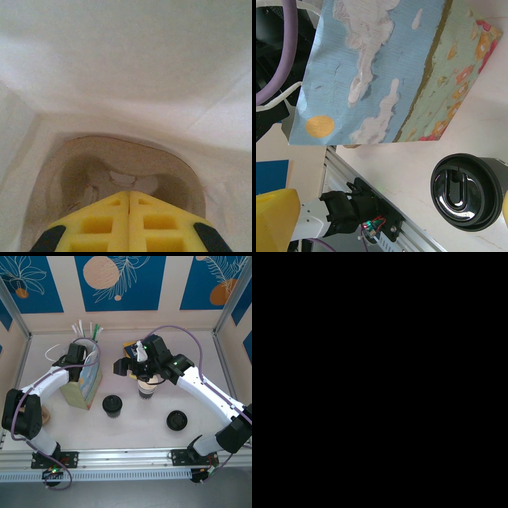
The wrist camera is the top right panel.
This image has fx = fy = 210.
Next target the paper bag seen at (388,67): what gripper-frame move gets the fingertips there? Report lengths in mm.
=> 13mm left, 28mm up, 158mm forward.
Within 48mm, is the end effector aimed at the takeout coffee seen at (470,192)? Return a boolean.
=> False
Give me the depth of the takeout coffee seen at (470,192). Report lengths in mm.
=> 220mm.
